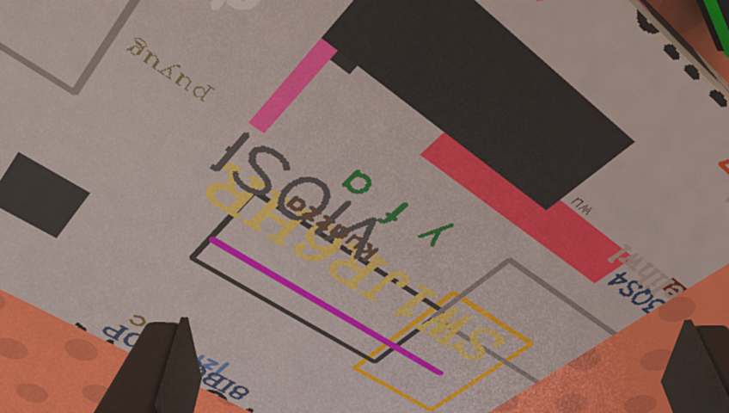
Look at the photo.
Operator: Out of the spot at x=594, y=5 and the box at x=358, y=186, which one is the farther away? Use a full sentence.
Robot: From the camera's viewpoint, the farther of the spot at x=594, y=5 and the box at x=358, y=186 is the box at x=358, y=186.
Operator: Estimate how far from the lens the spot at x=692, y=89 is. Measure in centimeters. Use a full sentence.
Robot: The depth of the spot at x=692, y=89 is 15.8 centimeters.
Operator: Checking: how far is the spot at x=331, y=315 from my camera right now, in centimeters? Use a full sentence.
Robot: Relative to the camera, the spot at x=331, y=315 sits at a depth of 20.7 centimeters.
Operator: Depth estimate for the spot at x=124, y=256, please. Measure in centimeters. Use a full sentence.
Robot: The camera sees the spot at x=124, y=256 at a depth of 19.5 centimeters.
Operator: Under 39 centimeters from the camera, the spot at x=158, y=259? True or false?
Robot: true
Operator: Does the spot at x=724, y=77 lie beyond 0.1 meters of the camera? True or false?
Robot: true
